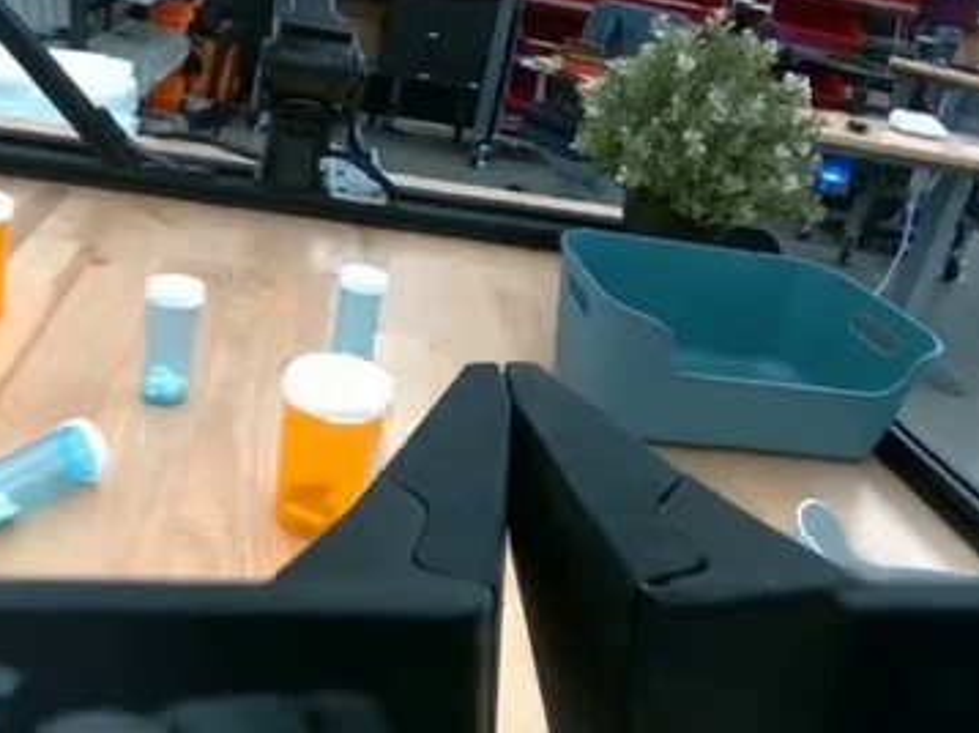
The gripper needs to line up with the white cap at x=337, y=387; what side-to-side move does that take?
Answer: left: 0.040m
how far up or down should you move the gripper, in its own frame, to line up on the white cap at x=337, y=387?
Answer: down: 0.123m
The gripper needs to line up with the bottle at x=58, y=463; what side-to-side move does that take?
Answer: left: 0.152m
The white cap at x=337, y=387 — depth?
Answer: 0.356m
